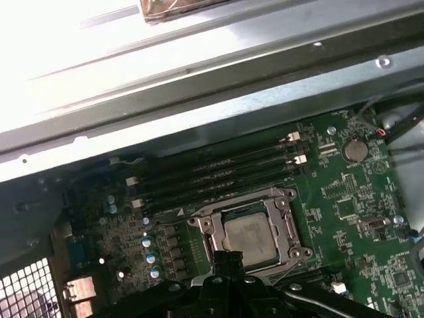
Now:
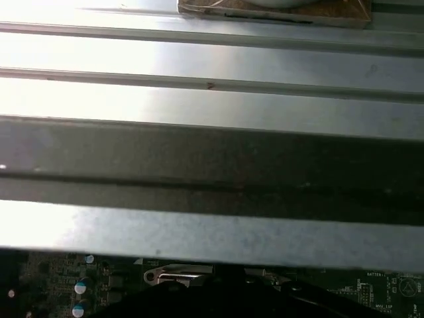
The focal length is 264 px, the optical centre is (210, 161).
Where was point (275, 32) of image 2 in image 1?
[223, 12]
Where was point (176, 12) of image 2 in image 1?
[144, 23]
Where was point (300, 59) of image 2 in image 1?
[249, 26]
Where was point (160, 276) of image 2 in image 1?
[199, 218]
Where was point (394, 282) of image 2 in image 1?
[368, 166]
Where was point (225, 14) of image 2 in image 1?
[181, 11]
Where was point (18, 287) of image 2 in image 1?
[103, 257]
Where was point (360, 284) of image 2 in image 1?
[344, 176]
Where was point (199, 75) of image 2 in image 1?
[177, 66]
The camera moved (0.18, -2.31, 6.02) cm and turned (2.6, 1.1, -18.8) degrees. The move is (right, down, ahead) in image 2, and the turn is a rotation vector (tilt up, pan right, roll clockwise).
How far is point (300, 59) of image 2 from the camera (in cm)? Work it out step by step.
In image 1: (249, 26)
Lens distortion: small
With the camera's turn undone = (249, 26) rotated by (-2.6, -1.1, 18.8) degrees = (282, 59)
Shift in x = 282 - 300 = -18 px
Pixels from centre = 282 - 210 = 72 px
Depth = (focal length * move right - pixels from centre * move ahead) / shift = (264 * 0.18 - 72 * 6.02) / (-18) = (47.52 - 433.44) / (-18) = -385.92 / (-18) = 21.4 cm
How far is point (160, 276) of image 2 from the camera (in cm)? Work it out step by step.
In image 1: (199, 218)
Lens distortion: small
With the camera's turn undone = (199, 218) rotated by (-2.6, -1.1, 18.8) degrees = (174, 223)
Shift in y = 223 - 276 = -53 px
Pixels from centre = 223 - 161 = 62 px
Depth = (focal length * move down - pixels from centre * move ahead) / shift = (264 * (-2.31) - 62 * 6.02) / (-53) = (-609.84 - 373.24) / (-53) = -983.08 / (-53) = 18.5 cm
